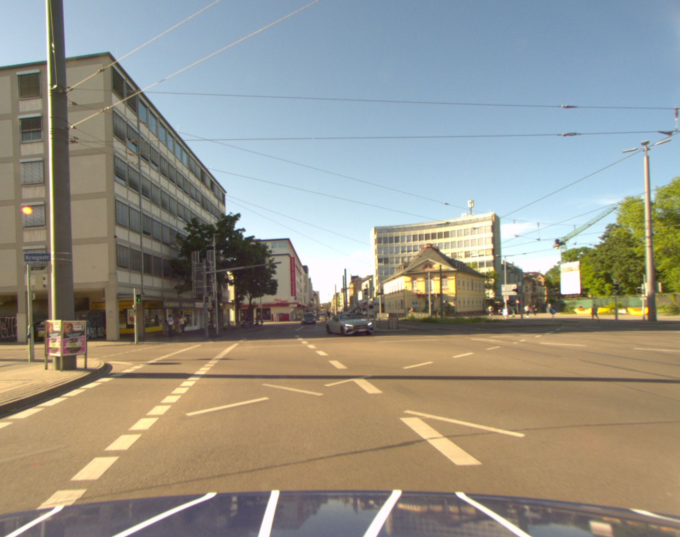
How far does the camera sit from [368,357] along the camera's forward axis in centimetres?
1281

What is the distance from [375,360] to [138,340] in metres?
16.4

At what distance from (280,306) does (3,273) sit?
49.1 metres

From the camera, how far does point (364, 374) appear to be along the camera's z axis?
9.31 metres

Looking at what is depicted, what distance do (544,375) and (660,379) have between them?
2.20m

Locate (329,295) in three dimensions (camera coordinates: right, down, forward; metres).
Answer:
(-2.35, 4.76, 63.27)

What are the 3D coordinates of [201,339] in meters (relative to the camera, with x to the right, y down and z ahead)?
(-10.11, 5.04, 24.23)

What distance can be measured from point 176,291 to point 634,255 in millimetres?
84742

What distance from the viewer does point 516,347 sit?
15.8 metres

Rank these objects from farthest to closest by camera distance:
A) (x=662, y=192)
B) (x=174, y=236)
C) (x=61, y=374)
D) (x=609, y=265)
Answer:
(x=609, y=265) → (x=662, y=192) → (x=174, y=236) → (x=61, y=374)

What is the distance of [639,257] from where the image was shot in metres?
77.6

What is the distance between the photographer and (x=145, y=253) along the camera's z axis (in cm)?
2628

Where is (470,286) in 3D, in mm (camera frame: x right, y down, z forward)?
(27143, 4340, 84705)

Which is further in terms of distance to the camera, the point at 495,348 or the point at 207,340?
the point at 207,340

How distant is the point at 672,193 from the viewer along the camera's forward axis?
69.6m

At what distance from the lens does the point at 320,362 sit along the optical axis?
11.4 metres

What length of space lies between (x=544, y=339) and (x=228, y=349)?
49.3ft

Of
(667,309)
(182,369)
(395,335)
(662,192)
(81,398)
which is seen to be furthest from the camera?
(662,192)

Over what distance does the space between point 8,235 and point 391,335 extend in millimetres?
27195

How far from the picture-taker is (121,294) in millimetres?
22564

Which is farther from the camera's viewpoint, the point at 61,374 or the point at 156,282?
the point at 156,282

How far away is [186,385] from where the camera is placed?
292 inches
